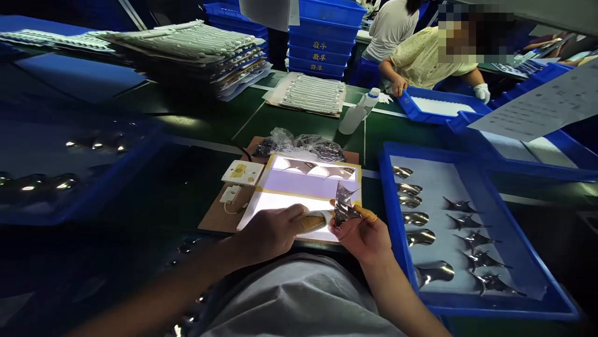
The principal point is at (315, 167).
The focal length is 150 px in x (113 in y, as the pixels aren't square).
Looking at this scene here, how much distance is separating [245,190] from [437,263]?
0.574 metres

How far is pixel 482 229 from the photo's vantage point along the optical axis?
0.465m

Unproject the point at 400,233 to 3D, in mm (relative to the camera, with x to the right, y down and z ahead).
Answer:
(205, 213, 360)

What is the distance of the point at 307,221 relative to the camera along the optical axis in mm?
226

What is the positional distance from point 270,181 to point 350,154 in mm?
307

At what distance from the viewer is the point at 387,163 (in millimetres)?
492

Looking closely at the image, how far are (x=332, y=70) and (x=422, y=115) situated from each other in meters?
0.669

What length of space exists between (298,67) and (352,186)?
1053 millimetres

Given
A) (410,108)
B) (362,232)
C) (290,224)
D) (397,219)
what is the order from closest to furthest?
(290,224) < (362,232) < (397,219) < (410,108)

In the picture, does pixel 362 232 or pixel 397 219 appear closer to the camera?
pixel 362 232

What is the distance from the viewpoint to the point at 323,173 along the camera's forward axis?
0.455 meters

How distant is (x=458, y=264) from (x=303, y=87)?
1110 mm

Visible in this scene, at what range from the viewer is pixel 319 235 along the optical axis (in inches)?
13.73

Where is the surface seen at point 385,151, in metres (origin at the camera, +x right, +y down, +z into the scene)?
(0.243, -0.069, 0.516)

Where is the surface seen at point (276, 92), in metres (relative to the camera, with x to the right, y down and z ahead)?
(-0.197, -0.500, 0.754)

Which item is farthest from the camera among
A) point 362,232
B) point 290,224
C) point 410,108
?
point 410,108

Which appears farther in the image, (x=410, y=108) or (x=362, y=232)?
(x=410, y=108)

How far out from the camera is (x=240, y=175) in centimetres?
40.5

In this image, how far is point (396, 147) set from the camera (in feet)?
1.730

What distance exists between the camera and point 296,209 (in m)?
0.246

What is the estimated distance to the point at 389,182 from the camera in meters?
0.446

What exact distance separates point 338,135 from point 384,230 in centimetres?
54.6

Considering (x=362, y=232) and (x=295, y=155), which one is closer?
(x=362, y=232)
